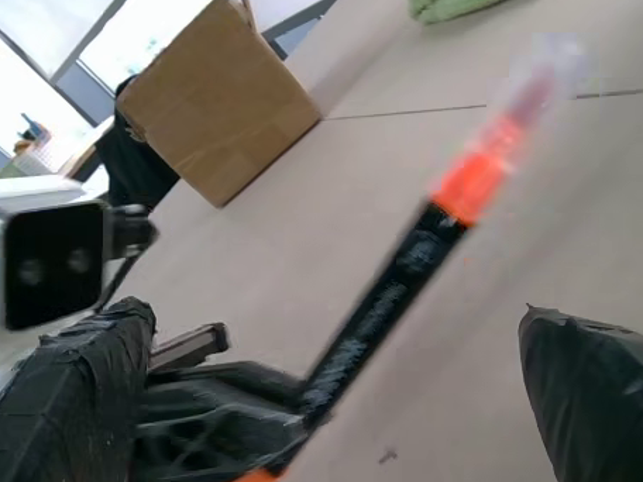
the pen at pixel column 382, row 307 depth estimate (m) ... 0.150
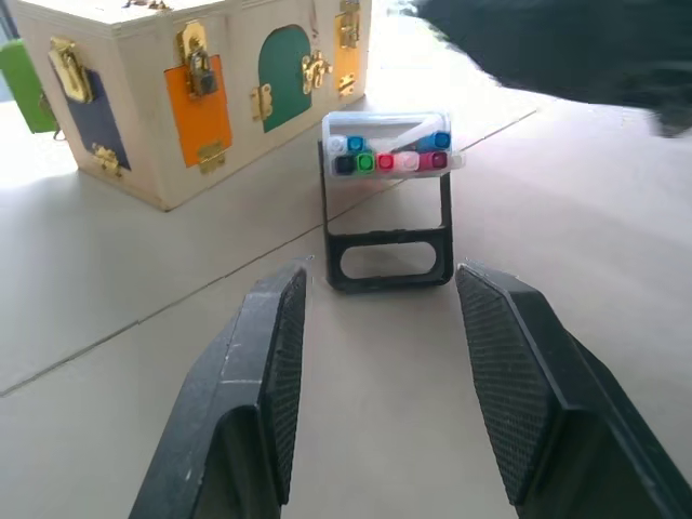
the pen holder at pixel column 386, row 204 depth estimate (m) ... 0.341
